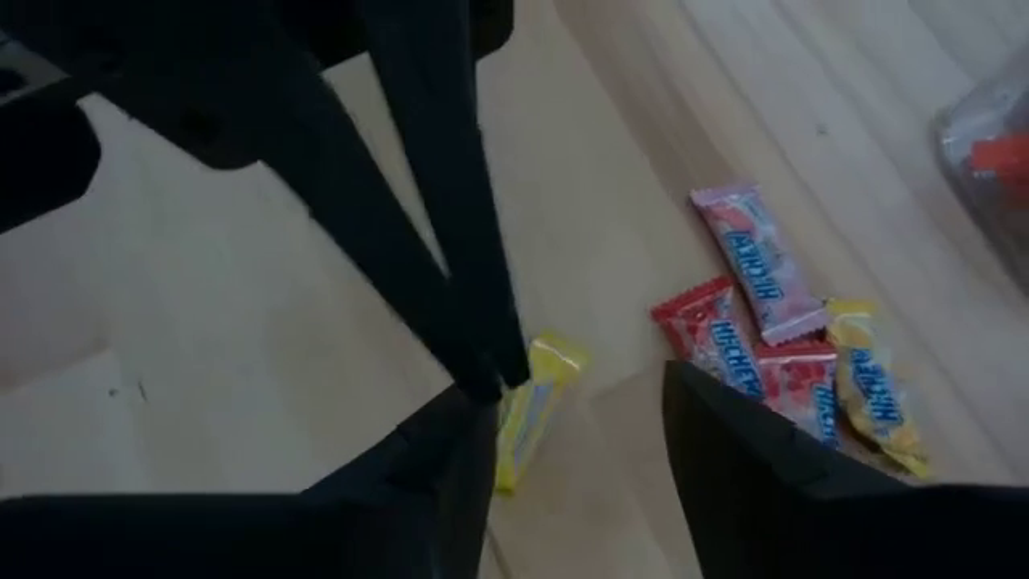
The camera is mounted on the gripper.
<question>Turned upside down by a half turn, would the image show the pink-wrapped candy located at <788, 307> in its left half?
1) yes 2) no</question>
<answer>1</answer>
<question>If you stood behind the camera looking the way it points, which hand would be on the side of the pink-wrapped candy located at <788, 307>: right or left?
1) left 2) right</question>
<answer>2</answer>
